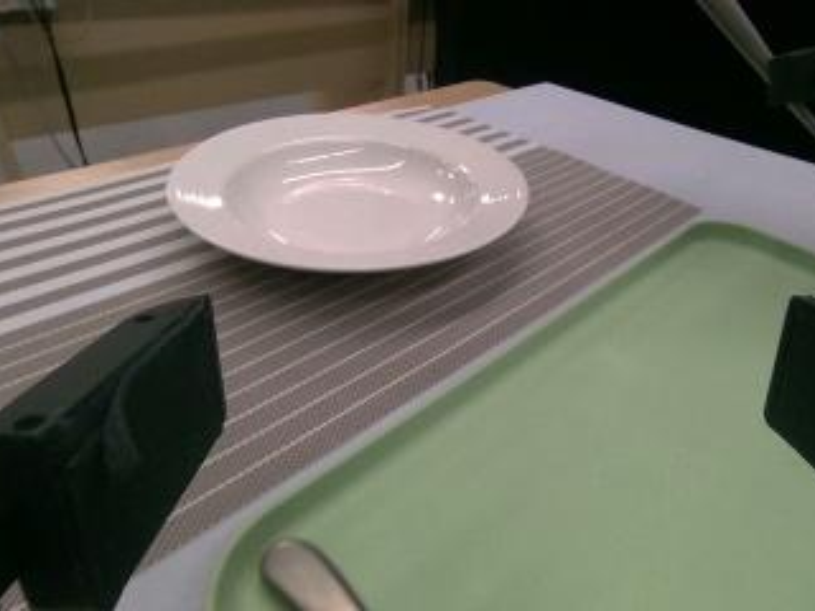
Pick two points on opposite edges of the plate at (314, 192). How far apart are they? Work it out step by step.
Real size ~ 20.4 cm
Edges: (166, 193), (525, 193)
Size in pixels = 525 - 166 = 359 px
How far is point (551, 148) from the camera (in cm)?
50.0
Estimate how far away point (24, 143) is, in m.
1.333
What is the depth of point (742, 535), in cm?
19.8
